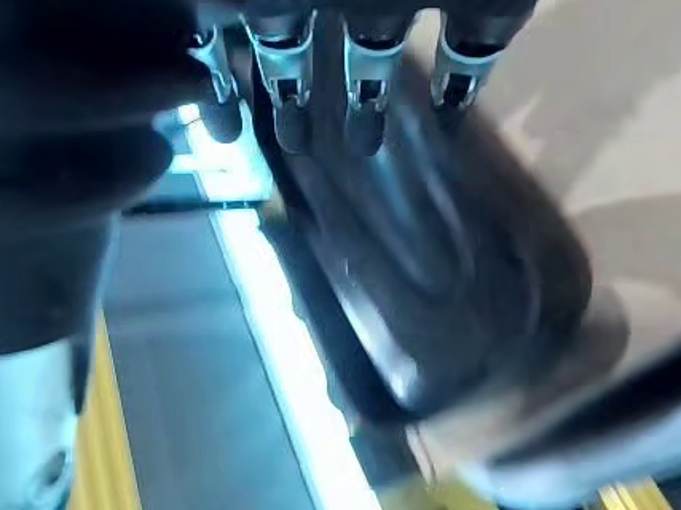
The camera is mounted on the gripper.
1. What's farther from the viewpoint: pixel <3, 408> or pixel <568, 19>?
Pixel <568, 19>
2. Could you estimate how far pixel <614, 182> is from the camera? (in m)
About 0.195 m
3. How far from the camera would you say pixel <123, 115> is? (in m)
About 0.066 m
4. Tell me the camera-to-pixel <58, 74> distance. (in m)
About 0.058 m
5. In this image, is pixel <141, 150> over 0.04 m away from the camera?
Yep
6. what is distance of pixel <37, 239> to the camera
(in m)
About 0.074 m
